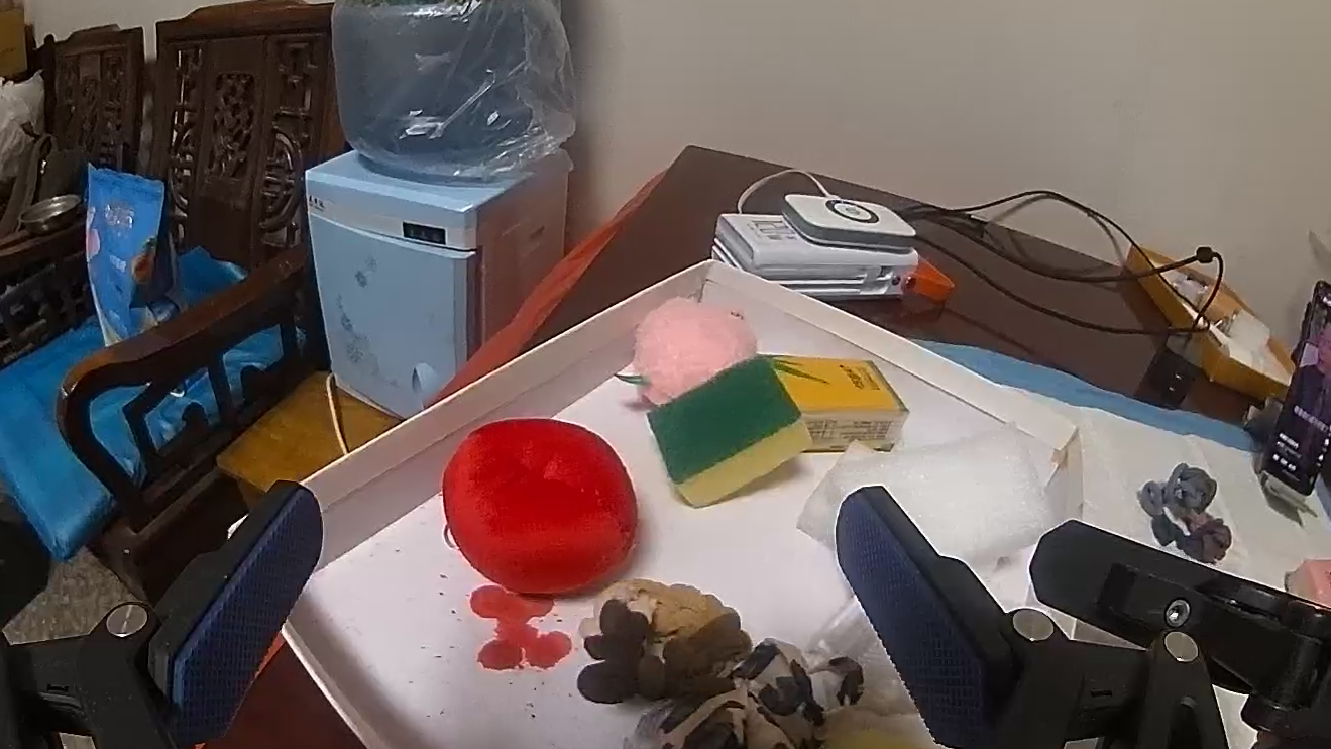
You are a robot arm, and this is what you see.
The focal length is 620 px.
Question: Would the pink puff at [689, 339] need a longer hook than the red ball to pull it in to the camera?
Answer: Yes.

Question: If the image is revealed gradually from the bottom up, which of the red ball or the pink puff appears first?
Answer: The red ball.

